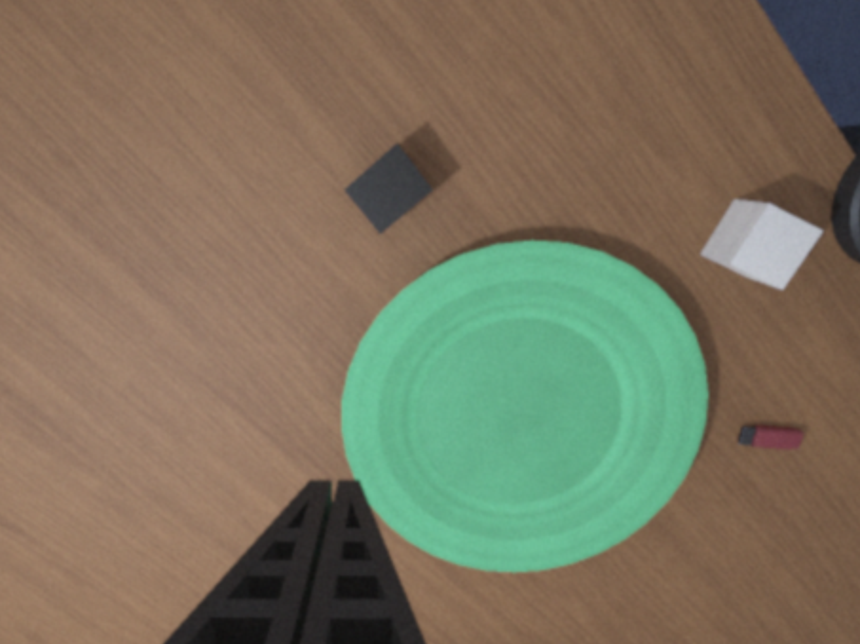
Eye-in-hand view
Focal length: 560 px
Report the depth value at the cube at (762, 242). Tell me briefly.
Maybe 32 cm.

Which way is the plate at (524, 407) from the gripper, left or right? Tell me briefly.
My answer: right.

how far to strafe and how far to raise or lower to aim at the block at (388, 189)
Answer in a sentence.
You'd go 0 cm to the right and 2 cm up.

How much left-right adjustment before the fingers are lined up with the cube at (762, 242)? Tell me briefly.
Roughly 22 cm to the right for the cube at (762, 242).

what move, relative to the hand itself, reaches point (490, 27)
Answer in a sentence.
That's 6 cm to the right, 10 cm up and 30 cm forward.

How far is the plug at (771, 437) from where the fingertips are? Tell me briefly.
Around 41 cm, I'd say.

